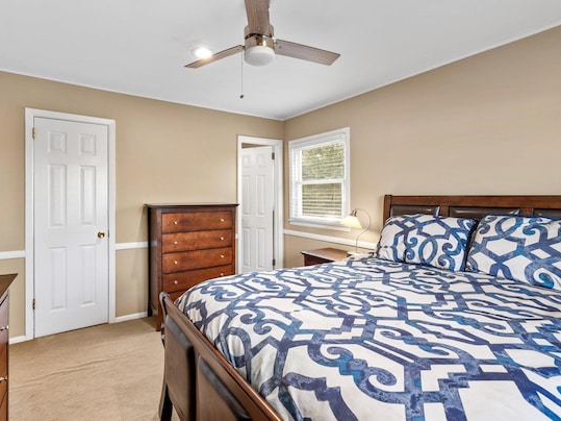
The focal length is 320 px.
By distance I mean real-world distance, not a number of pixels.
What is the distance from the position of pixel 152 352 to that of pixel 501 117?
11.3 ft

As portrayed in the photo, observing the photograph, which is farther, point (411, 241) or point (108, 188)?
point (108, 188)

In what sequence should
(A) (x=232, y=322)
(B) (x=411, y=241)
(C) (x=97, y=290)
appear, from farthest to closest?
(C) (x=97, y=290)
(B) (x=411, y=241)
(A) (x=232, y=322)

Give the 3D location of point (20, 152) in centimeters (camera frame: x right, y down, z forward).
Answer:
(-245, -54, 283)

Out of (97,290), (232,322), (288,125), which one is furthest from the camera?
(288,125)

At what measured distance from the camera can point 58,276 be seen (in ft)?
9.94

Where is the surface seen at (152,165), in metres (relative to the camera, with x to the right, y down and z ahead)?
(-1.49, -0.52, 3.59)

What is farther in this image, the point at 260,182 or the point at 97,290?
the point at 260,182

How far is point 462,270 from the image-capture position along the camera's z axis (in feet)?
7.24

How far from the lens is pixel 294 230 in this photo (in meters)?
4.54

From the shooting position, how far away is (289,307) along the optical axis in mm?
1424

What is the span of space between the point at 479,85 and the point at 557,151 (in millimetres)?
756

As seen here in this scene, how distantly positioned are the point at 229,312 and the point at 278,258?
329 centimetres

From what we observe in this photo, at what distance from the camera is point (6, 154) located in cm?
277

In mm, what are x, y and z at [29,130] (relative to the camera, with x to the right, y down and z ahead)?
(-2380, -754, 2855)

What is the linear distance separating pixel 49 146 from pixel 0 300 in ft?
7.28

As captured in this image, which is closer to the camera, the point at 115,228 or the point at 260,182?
the point at 115,228

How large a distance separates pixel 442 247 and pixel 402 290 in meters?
0.76

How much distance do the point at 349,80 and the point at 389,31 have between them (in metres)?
0.92

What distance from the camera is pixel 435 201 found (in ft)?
9.39

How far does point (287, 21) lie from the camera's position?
213 cm

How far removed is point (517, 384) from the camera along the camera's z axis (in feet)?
2.88

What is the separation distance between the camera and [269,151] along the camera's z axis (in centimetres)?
463
